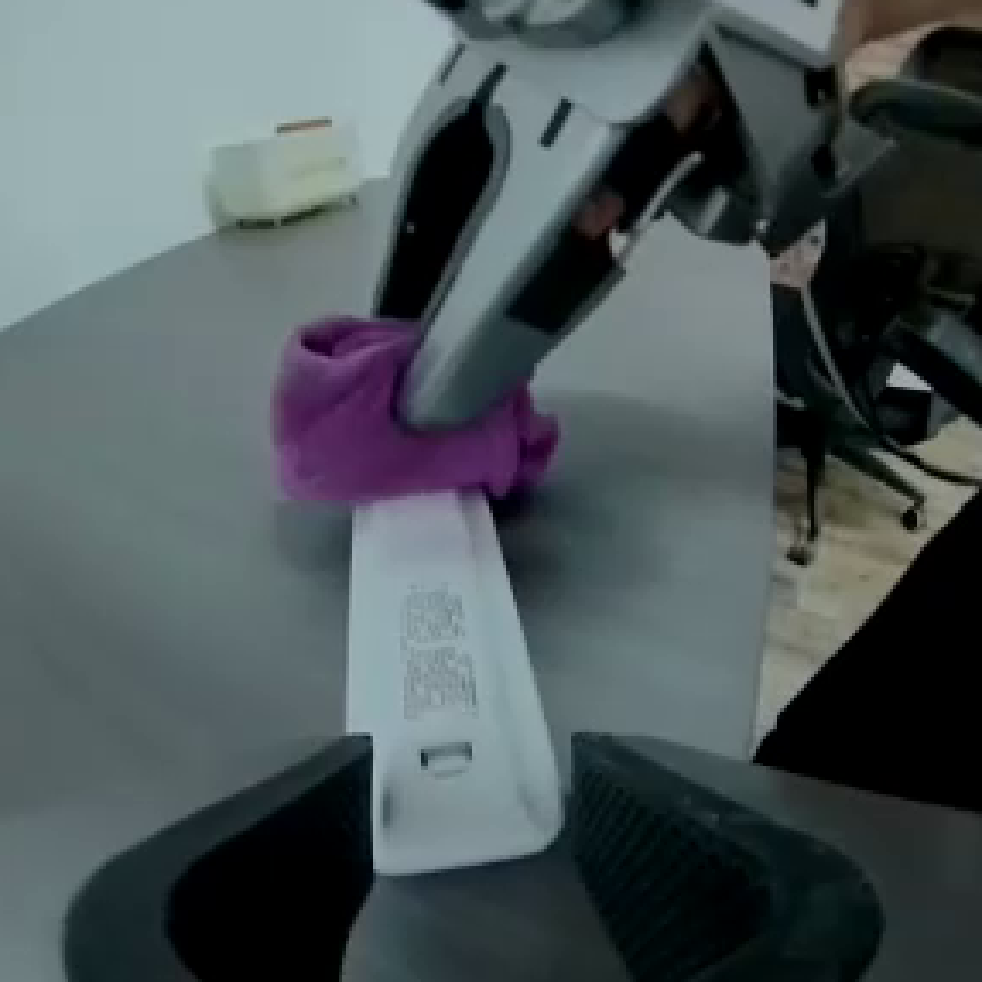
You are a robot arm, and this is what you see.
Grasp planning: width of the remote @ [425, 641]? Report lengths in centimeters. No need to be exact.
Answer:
About 5 centimeters
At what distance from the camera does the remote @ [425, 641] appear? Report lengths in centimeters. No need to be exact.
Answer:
About 12 centimeters
